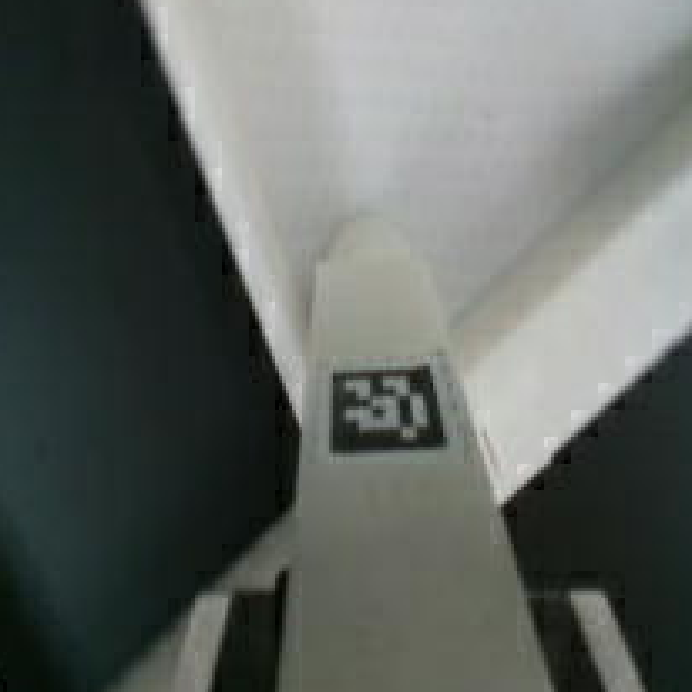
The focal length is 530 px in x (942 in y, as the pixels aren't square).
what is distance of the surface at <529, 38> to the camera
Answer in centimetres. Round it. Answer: 17 cm
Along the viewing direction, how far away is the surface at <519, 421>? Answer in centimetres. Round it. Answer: 16 cm
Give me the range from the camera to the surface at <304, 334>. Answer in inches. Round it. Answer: 7 in
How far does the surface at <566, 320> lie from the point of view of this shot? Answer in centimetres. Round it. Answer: 16 cm
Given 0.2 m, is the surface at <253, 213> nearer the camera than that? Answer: yes
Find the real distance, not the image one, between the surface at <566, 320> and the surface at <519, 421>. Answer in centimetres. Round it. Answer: 2 cm
